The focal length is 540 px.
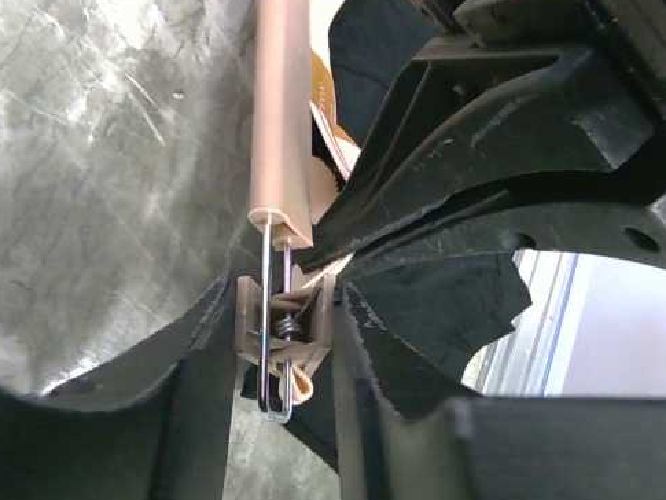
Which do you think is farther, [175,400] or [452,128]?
[452,128]

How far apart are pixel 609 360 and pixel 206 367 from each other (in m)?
0.46

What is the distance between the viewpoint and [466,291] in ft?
1.09

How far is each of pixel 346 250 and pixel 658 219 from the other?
0.09 m

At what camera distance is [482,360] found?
36.0 cm

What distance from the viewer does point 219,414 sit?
4.04 inches

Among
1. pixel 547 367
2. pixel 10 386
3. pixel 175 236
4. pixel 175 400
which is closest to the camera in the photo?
pixel 175 400

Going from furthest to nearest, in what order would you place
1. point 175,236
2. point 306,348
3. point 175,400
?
point 175,236
point 306,348
point 175,400

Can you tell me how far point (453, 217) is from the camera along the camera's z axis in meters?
0.14

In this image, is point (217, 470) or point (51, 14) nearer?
point (217, 470)

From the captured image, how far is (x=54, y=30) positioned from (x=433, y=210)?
6.22 inches

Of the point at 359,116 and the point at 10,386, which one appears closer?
the point at 10,386

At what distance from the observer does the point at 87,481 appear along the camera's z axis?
2.01 inches

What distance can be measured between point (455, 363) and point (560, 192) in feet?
0.77

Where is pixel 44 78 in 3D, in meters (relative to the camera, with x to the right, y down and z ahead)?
(-0.108, -0.064, 0.192)

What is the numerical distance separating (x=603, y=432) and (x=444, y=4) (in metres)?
0.15

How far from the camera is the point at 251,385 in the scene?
240mm

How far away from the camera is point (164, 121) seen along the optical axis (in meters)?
0.22

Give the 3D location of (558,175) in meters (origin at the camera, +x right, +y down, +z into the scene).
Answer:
(0.049, -0.016, 0.118)

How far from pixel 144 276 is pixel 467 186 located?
142 millimetres

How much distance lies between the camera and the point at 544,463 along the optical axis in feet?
0.11

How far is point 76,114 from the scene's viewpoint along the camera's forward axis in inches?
7.85

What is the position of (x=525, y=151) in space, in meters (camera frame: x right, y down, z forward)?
(0.038, -0.020, 0.107)
